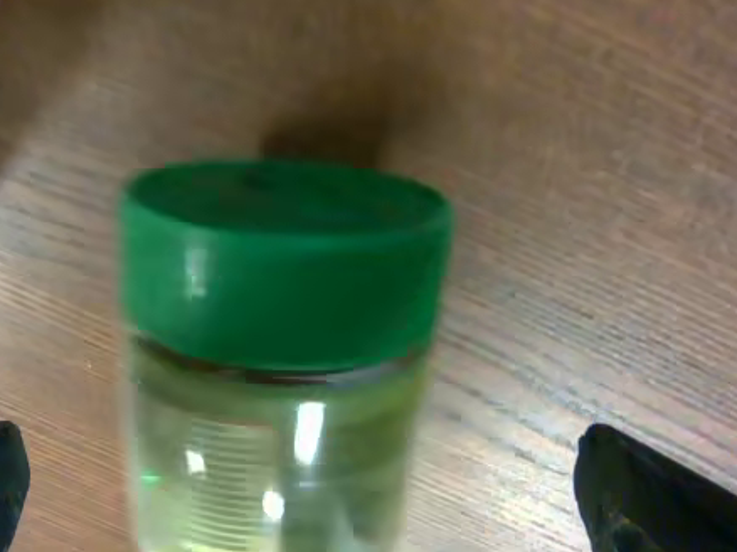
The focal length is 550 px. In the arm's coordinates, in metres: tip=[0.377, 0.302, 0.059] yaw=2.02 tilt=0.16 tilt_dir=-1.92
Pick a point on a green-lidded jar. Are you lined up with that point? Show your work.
Green-lidded jar: pixel (286, 253)
Where the gripper would land: (295, 442)
Error right in the picture ≈ -0.002 m
Error up in the picture ≈ 0.034 m
Picture right, in the arm's axes = (cos(yaw), sin(yaw)) = (cos(2.02), sin(2.02)) = (-0.434, 0.901)
Picture up, in the arm's axes = (-sin(yaw), cos(yaw)) = (-0.901, -0.434)
Move = error right × picture right + error up × picture up = -0.002 × (-0.434, 0.901) + 0.034 × (-0.901, -0.434) = (-0.030, -0.017) m
Goal = tip + move = (0.377, 0.302) + (-0.030, -0.017) = (0.347, 0.285) m
Distance to move = √((-0.030)² + (-0.017)²) = 0.034 m
Lined up (within 0.02 m)? 0.034 ≥ 0.02, so no
